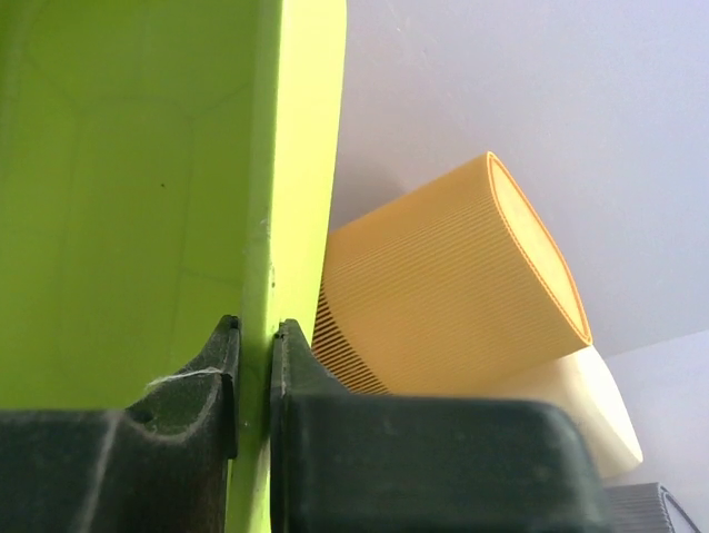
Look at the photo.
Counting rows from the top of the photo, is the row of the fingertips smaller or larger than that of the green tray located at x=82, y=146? Larger.
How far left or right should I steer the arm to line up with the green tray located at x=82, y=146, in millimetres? Left by 99 mm.
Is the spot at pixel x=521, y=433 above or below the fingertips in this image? Below.
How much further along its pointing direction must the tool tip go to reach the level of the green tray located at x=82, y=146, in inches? Approx. 5.3 in.
